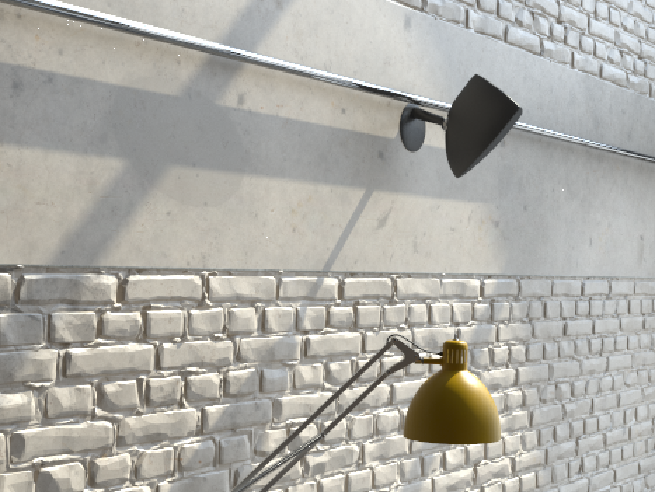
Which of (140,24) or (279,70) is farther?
(279,70)

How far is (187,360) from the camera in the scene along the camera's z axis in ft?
9.50

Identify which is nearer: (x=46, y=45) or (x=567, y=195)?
(x=46, y=45)

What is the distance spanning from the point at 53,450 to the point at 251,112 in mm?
946

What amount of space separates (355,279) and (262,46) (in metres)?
0.72

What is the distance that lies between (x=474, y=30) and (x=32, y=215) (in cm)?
190

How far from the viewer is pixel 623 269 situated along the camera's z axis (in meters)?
5.04

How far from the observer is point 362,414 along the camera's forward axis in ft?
11.5

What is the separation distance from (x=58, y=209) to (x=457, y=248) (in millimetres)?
1635

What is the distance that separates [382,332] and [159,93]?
110 cm

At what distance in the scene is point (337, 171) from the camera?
336 cm

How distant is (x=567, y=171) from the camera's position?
4561mm

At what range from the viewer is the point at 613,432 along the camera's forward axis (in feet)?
16.4

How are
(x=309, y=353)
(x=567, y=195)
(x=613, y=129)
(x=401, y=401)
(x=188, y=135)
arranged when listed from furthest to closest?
1. (x=613, y=129)
2. (x=567, y=195)
3. (x=401, y=401)
4. (x=309, y=353)
5. (x=188, y=135)

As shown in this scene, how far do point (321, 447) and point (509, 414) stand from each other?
1107mm

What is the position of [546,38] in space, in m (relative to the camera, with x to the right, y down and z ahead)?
(0.78, -0.75, 4.39)

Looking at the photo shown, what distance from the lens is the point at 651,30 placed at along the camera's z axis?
524 cm

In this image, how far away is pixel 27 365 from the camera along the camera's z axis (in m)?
2.52

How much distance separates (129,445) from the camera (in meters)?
2.77

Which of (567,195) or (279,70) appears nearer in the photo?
(279,70)

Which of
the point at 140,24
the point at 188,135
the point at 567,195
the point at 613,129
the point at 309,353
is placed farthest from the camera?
the point at 613,129

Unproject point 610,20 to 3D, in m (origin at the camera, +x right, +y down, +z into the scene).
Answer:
(1.13, -0.90, 4.87)

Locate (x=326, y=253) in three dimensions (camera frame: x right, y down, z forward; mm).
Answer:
(-2, 18, 3324)
